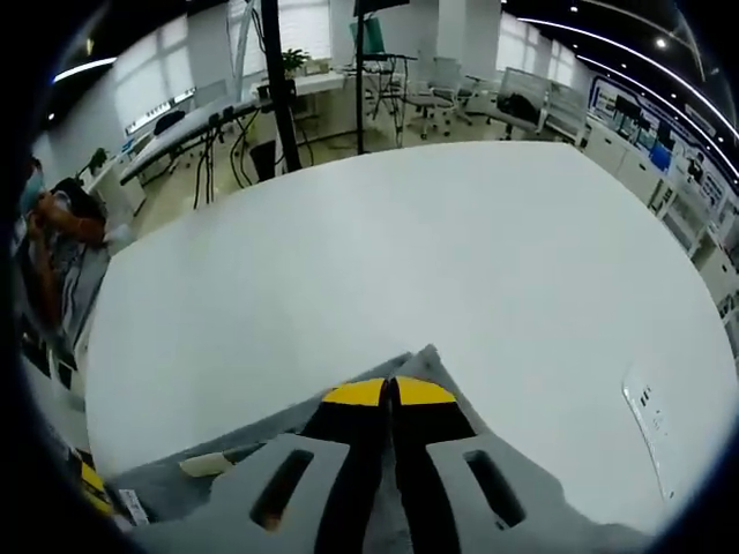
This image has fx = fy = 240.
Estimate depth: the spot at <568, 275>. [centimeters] The range from the camera to the spot at <568, 275> is 20.3 cm.
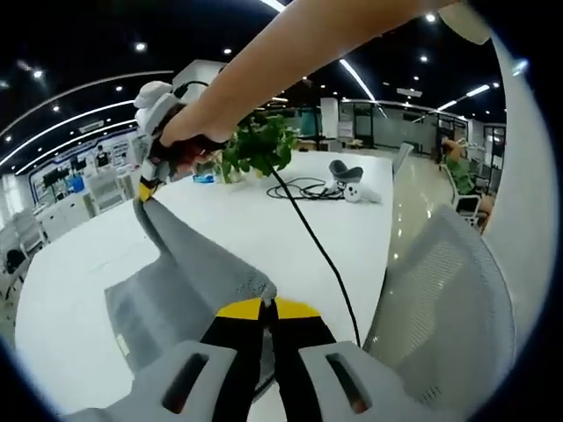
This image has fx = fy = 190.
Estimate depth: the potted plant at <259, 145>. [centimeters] The range from the camera to the potted plant at <259, 145> is 70.9 cm.
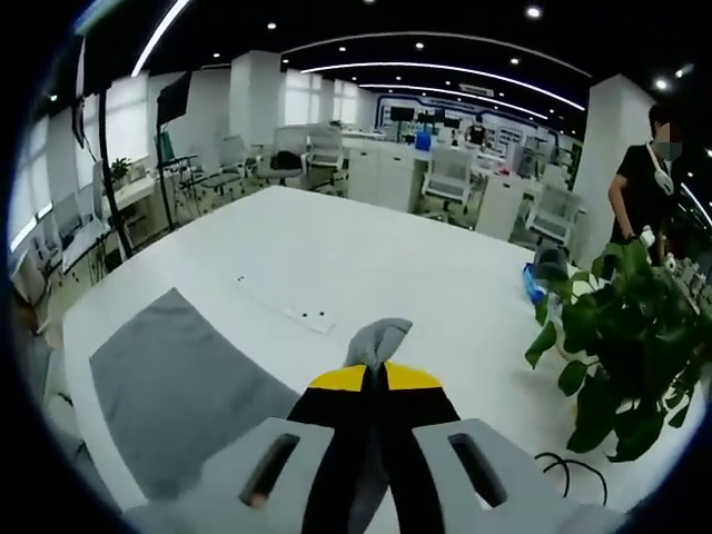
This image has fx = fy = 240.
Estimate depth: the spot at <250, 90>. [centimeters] The range from the camera to the spot at <250, 90> is 315.5 cm.
